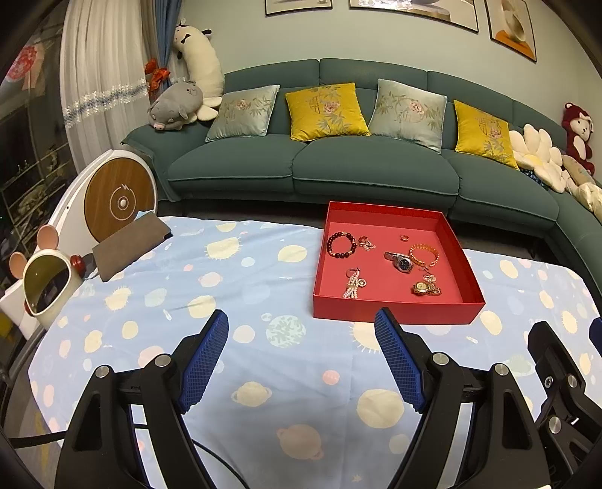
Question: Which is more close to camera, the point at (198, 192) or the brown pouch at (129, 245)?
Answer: The brown pouch at (129, 245)

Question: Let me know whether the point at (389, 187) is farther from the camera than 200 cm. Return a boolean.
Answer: False

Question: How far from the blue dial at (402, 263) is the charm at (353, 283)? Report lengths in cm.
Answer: About 10.0 cm

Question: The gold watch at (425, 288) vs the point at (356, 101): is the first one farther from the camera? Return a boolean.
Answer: False

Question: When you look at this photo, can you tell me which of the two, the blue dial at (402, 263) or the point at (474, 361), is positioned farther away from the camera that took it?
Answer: The blue dial at (402, 263)

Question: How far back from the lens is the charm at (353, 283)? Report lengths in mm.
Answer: About 333 mm

